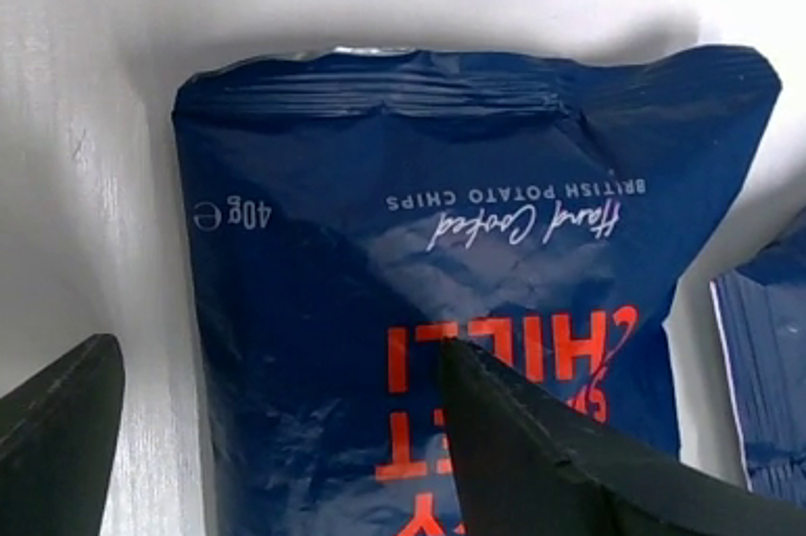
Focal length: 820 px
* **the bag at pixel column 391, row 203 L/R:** Right.
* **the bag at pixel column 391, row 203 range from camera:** 14.9 cm.
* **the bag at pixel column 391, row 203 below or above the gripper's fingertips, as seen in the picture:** Above.
